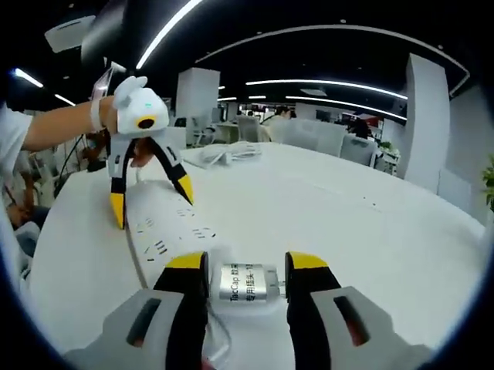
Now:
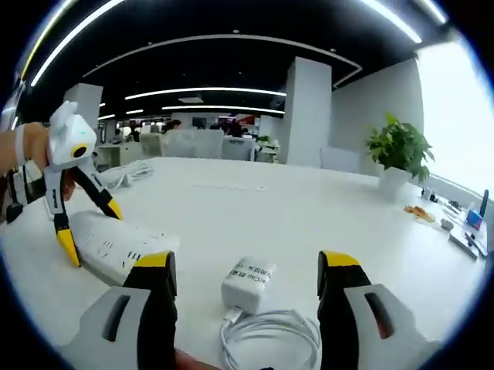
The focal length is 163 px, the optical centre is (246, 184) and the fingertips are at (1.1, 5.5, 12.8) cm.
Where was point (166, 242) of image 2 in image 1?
[202, 243]
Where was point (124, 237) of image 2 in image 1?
[163, 223]
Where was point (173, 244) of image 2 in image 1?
[210, 245]
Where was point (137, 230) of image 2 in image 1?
[180, 219]
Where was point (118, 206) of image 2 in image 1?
[191, 185]
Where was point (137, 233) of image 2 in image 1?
[177, 224]
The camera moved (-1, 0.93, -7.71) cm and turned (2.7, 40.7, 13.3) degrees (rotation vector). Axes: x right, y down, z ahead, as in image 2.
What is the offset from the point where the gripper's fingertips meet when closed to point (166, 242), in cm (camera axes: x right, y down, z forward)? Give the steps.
In image 1: (202, 243)
Lens distortion: too large to triangulate
Estimated depth ≈ 16.5 cm
Right of the camera ≈ -9.3 cm
Down from the camera ≈ 6.7 cm
Offset = (right, down, depth) - fingertips = (-9.3, 6.7, 16.5) - (1.1, 5.5, 12.8) = (-10.4, 1.2, 3.7) cm
Would closing now pinch that exact spot? no
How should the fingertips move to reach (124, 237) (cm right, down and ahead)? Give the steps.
In image 1: (163, 223)
Lens distortion: too large to triangulate
Estimated depth ≈ 14.5 cm
Right of the camera ≈ -14.4 cm
Down from the camera ≈ 6.3 cm
Offset = (right, down, depth) - fingertips = (-14.4, 6.3, 14.5) - (1.1, 5.5, 12.8) = (-15.5, 0.8, 1.7) cm
Would closing now pinch that exact spot? no
